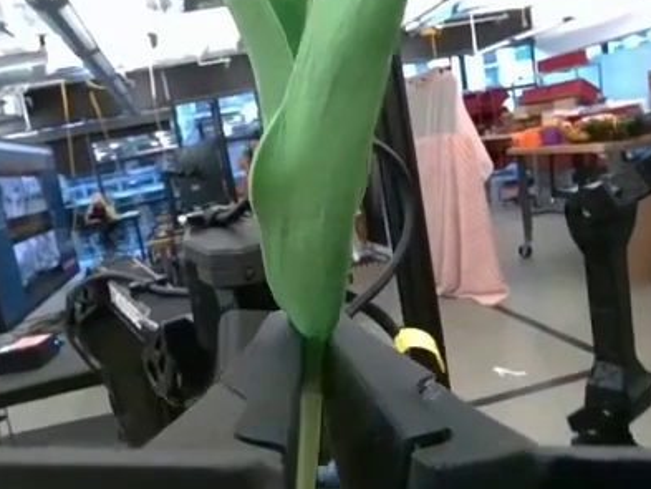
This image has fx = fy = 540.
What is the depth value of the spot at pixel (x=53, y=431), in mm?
2913 mm
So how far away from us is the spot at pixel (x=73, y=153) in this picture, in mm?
4472 mm
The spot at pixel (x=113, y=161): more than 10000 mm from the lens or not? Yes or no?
no
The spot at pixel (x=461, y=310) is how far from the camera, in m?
4.006 m
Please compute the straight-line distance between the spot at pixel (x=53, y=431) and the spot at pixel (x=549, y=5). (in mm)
5402 mm
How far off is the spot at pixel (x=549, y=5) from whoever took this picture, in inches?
205.7 in
